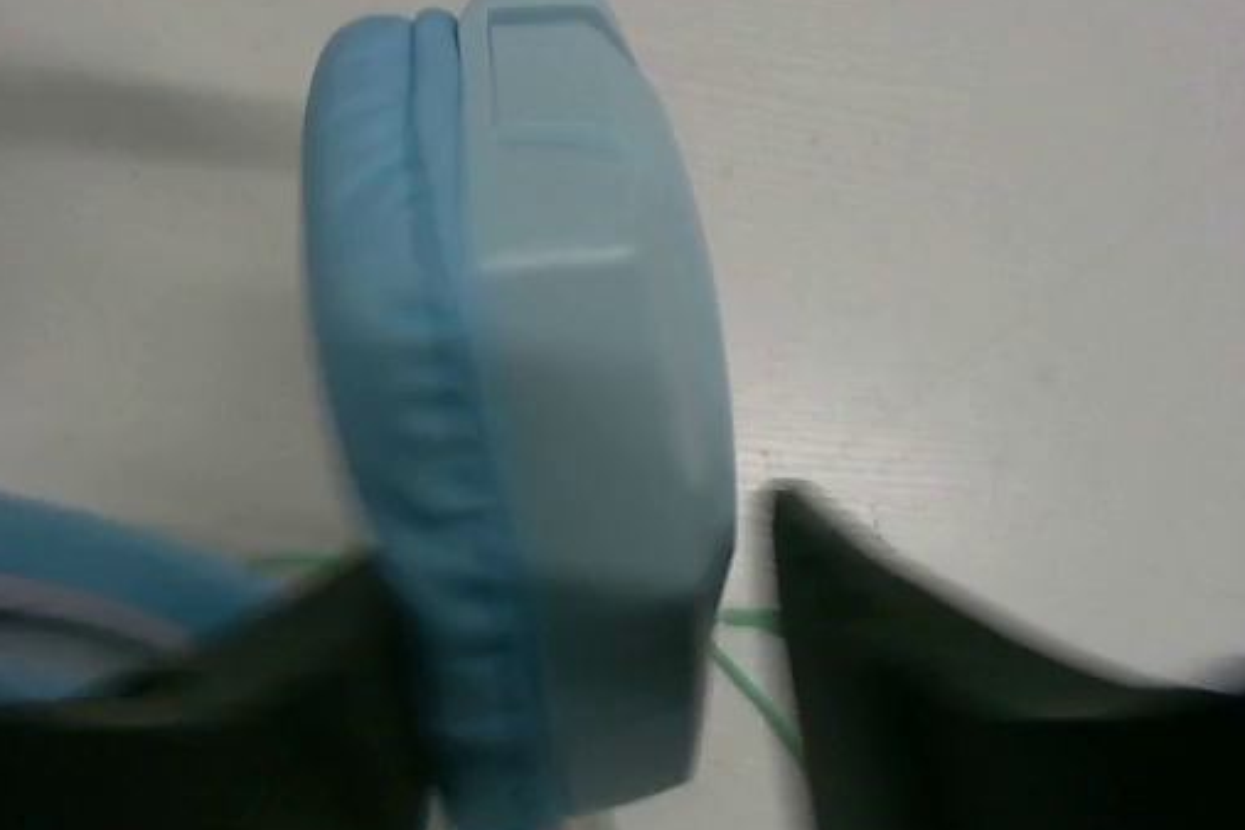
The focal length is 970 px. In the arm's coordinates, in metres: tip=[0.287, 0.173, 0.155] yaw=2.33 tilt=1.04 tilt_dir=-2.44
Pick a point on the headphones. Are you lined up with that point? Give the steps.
Headphones: at (513, 311)
Where the gripper would land if lowered vertically: (607, 503)
Gap right in the image ≈ -0.014 m
Gap up in the image ≈ 0.017 m
Image right, in the arm's axes = (cos(yaw), sin(yaw)) = (cos(2.33), sin(2.33)) = (-0.688, 0.725)
Image up, in the arm's axes = (-sin(yaw), cos(yaw)) = (-0.725, -0.688)
Move = gap right · image right + gap up · image up = -0.014 · (-0.688, 0.725) + 0.017 · (-0.725, -0.688) = (-0.003, -0.022) m
New position = tip + move = (0.287, 0.173) + (-0.003, -0.022) = (0.284, 0.151) m
Distance to move = √((-0.003)² + (-0.022)²) = 0.022 m
Lined up (within 0.02 m)? 0.022 ≥ 0.02, so no
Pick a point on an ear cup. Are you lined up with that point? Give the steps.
Ear cup: at (382, 131)
Where the gripper would land if lowered vertically: (607, 503)
Gap right in the image ≈ -0.029 m
Gap up in the image ≈ 0.040 m
Image right, in the arm's axes = (cos(yaw), sin(yaw)) = (cos(2.33), sin(2.33)) = (-0.688, 0.725)
Image up, in the arm's axes = (-sin(yaw), cos(yaw)) = (-0.725, -0.688)
Move = gap right · image right + gap up · image up = -0.029 · (-0.688, 0.725) + 0.040 · (-0.725, -0.688) = (-0.009, -0.049) m
New position = tip + move = (0.287, 0.173) + (-0.009, -0.049) = (0.278, 0.124) m
Distance to move = √((-0.009)² + (-0.049)²) = 0.050 m
Lined up (within 0.02 m)? 0.050 ≥ 0.02, so no
